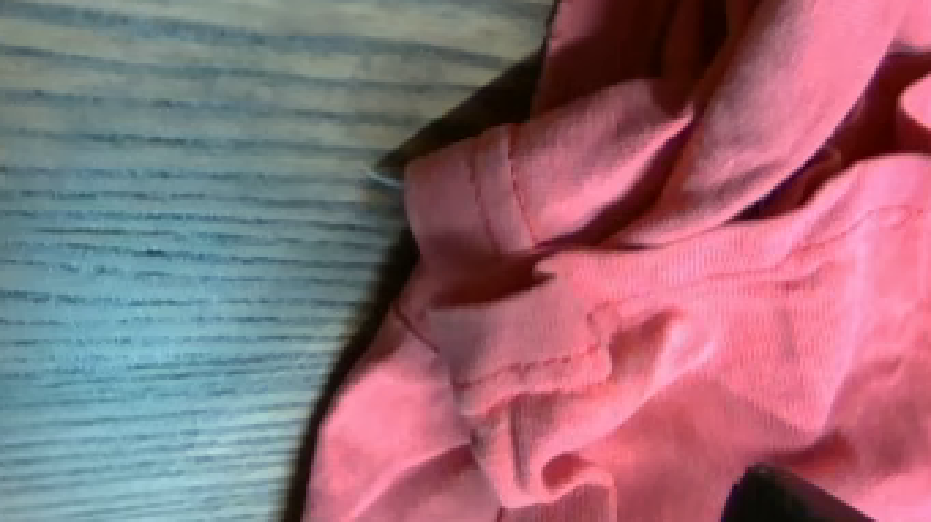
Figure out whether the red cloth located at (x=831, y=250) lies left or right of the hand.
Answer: right
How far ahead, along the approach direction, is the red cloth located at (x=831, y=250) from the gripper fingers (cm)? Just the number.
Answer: 6.8
